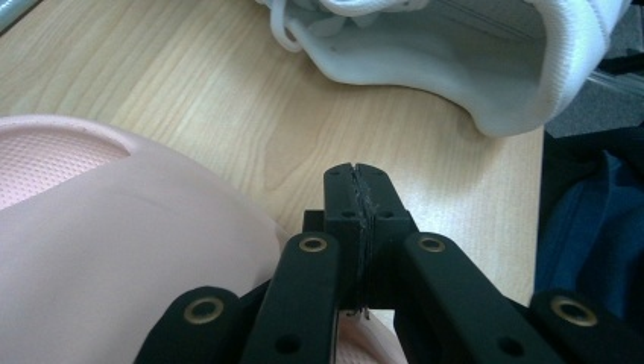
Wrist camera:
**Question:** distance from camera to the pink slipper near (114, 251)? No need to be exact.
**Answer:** 12 centimeters

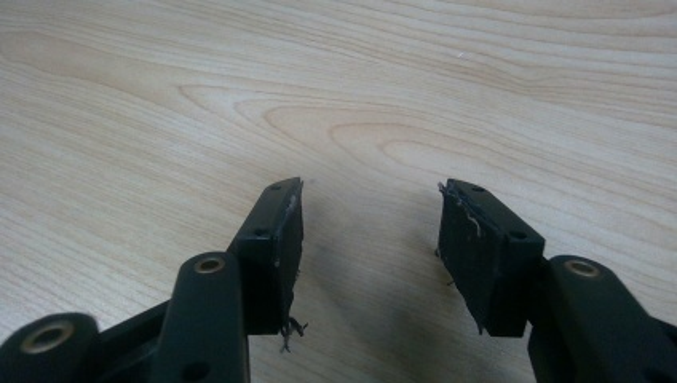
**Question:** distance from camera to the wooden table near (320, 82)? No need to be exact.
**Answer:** 16 centimeters

